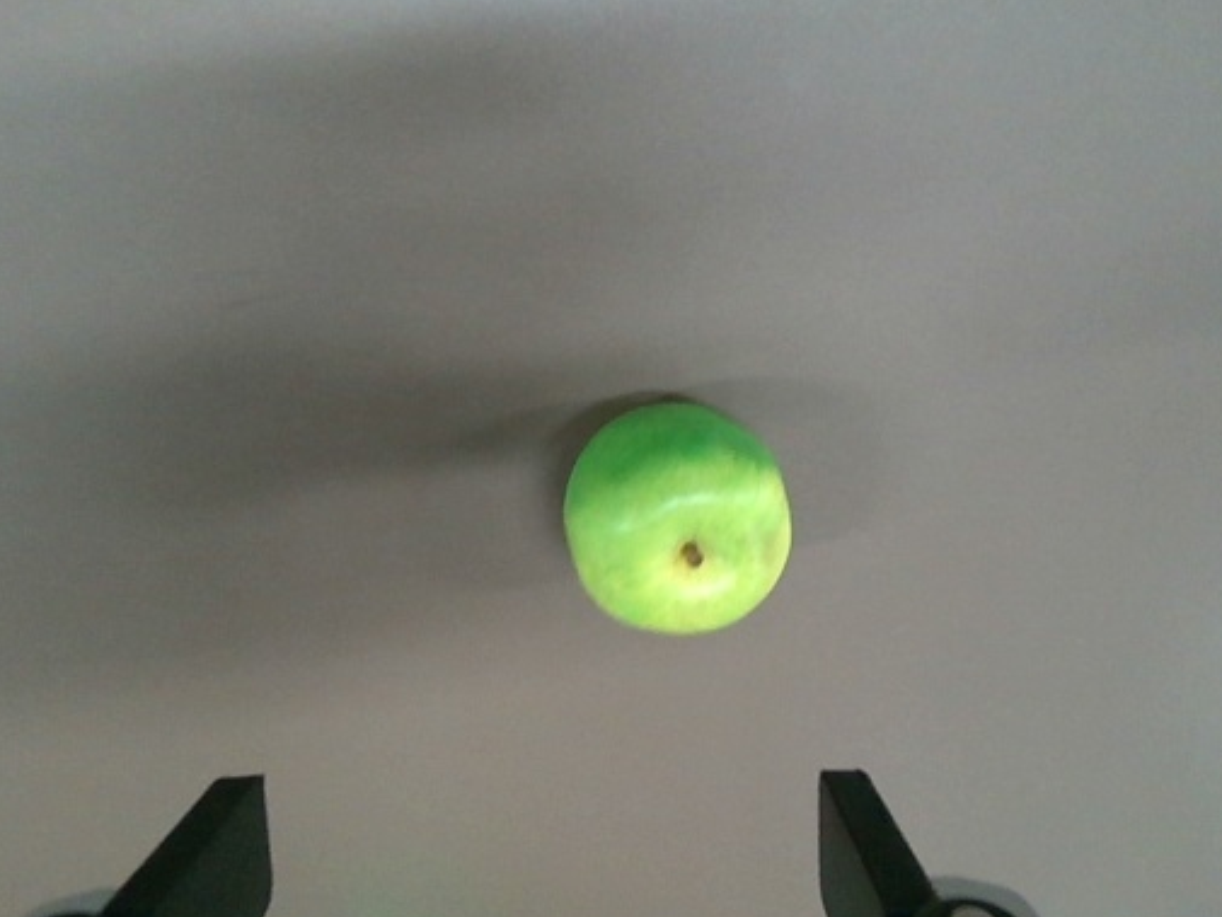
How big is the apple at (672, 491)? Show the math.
Physical size ≈ 8.4 cm
Opposite edges: (657, 402), (696, 633)
Size in pixels = √((696 - 657)² + (633 - 402)²) = 234 px
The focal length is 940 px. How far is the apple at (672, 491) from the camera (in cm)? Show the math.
Distance from the camera = focal length × physical size / size in pixels = 940 × 8.4 / 234 = 33.7 cm
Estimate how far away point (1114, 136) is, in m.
0.33
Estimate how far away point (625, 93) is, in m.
0.31
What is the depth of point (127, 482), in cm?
35.9
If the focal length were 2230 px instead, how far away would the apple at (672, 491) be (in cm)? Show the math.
Distance from the camera = focal length × physical size / size in pixels = 2230 × 8.4 / 234 = 80.1 cm
